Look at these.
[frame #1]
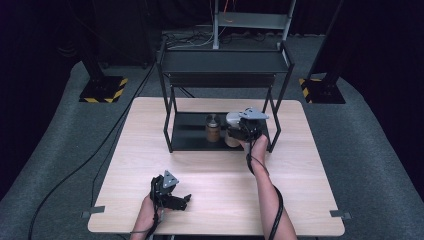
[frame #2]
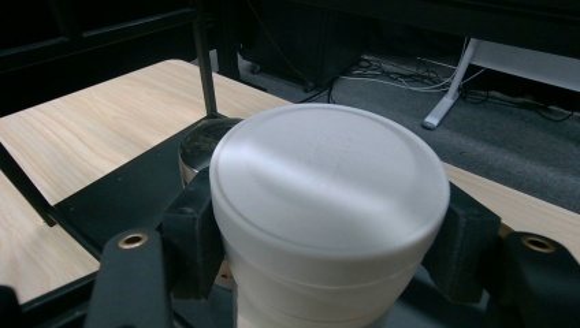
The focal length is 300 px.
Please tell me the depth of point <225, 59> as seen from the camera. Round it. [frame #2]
152 cm
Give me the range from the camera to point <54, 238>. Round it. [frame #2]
25 cm
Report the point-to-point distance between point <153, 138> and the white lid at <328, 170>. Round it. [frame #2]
34 cm
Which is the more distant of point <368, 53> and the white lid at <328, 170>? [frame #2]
point <368, 53>
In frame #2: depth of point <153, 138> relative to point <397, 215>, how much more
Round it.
30 cm
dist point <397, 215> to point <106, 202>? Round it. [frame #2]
28 cm
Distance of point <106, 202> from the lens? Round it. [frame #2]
27 cm
